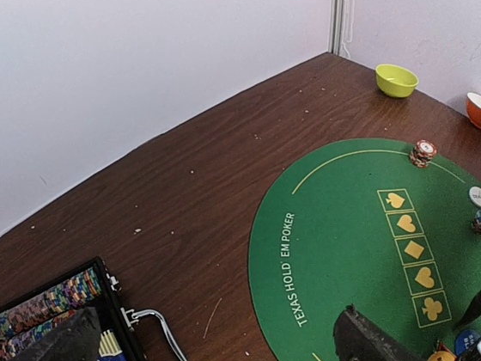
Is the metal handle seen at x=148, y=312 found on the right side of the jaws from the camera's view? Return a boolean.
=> False
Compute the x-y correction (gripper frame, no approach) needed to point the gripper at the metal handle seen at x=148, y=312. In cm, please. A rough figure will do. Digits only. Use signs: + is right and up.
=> [-8, -19]
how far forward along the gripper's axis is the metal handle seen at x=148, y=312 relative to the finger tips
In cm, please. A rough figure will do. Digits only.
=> 16
